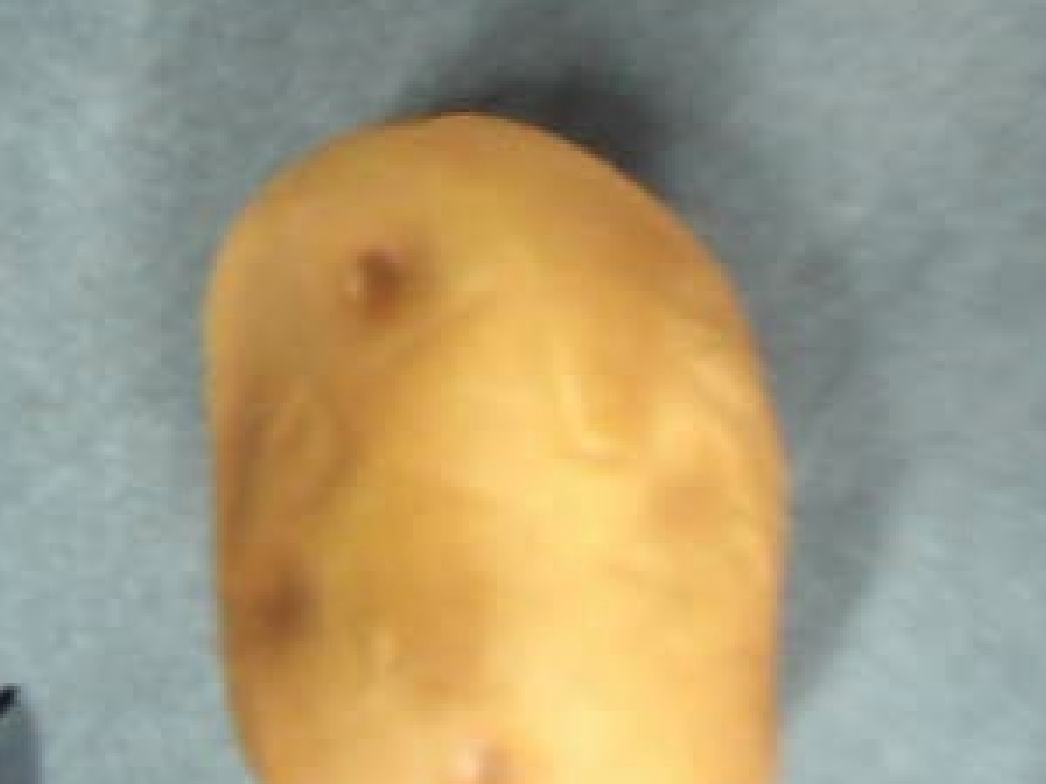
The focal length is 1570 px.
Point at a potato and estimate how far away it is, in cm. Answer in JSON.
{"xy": [498, 449], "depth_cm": 14.4}
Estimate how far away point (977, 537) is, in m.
0.207
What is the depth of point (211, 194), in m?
0.194
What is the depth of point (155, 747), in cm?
20.0
